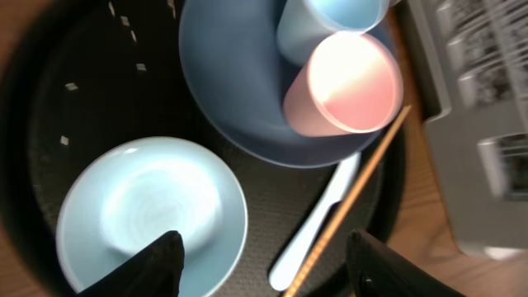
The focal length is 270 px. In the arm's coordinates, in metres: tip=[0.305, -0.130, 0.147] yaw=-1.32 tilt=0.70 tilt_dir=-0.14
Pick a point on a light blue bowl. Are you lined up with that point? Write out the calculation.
Light blue bowl: pixel (158, 186)
Spot straight below the gripper: (212, 216)
Gap right in the image ≈ -0.045 m
Gap up in the image ≈ 0.024 m
Image right, in the arm's axes = (cos(yaw), sin(yaw)) = (cos(-1.32), sin(-1.32)) = (0.248, -0.969)
Image up, in the arm's axes = (-sin(yaw), cos(yaw)) = (0.969, 0.248)
Move = gap right · image right + gap up · image up = -0.045 · (0.248, -0.969) + 0.024 · (0.969, 0.248) = (0.012, 0.050) m
New position = tip + move = (0.305, -0.130) + (0.012, 0.050) = (0.317, -0.080) m
Distance to move = √(0.012² + 0.050²) = 0.051 m
Lined up (within 0.02 m)? 0.051 ≥ 0.02, so no
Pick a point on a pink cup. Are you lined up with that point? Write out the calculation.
Pink cup: pixel (343, 99)
Spot straight below the gripper: (212, 216)
Gap right in the image ≈ 0.098 m
Gap up in the image ≈ 0.099 m
Image right, in the arm's axes = (cos(yaw), sin(yaw)) = (cos(-1.32), sin(-1.32)) = (0.248, -0.969)
Image up, in the arm's axes = (-sin(yaw), cos(yaw)) = (0.969, 0.248)
Move = gap right · image right + gap up · image up = 0.098 · (0.248, -0.969) + 0.099 · (0.969, 0.248) = (0.120, -0.070) m
New position = tip + move = (0.305, -0.130) + (0.120, -0.070) = (0.425, -0.200) m
Distance to move = √(0.120² + (-0.070)²) = 0.139 m
Lined up (within 0.02 m)? 0.139 ≥ 0.02, so no
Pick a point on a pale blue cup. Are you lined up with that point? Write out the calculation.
Pale blue cup: pixel (314, 17)
Spot straight below the gripper: (212, 216)
Gap right in the image ≈ 0.057 m
Gap up in the image ≈ 0.147 m
Image right, in the arm's axes = (cos(yaw), sin(yaw)) = (cos(-1.32), sin(-1.32)) = (0.248, -0.969)
Image up, in the arm's axes = (-sin(yaw), cos(yaw)) = (0.969, 0.248)
Move = gap right · image right + gap up · image up = 0.057 · (0.248, -0.969) + 0.147 · (0.969, 0.248) = (0.157, -0.019) m
New position = tip + move = (0.305, -0.130) + (0.157, -0.019) = (0.462, -0.149) m
Distance to move = √(0.157² + (-0.019)²) = 0.158 m
Lined up (within 0.02 m)? 0.158 ≥ 0.02, so no
